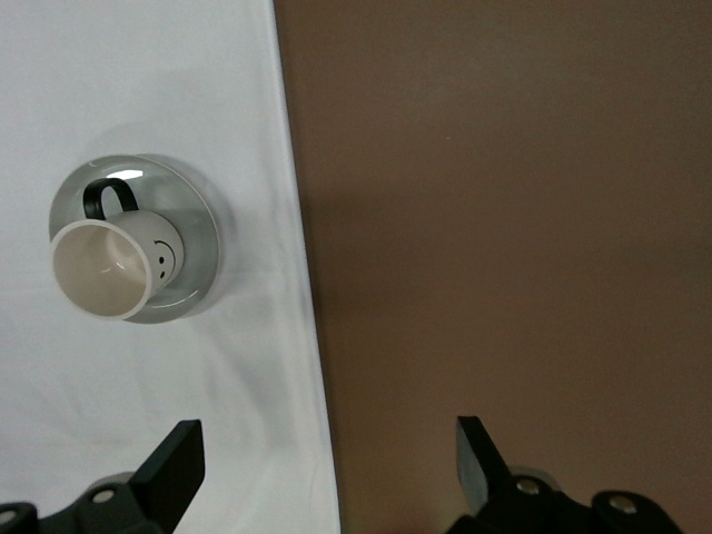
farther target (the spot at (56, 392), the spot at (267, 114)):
the spot at (56, 392)
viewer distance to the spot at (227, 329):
50.0cm
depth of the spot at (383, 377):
50.8cm
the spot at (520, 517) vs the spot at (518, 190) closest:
the spot at (520, 517)
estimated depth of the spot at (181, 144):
43.9cm
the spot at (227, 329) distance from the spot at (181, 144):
21.0cm
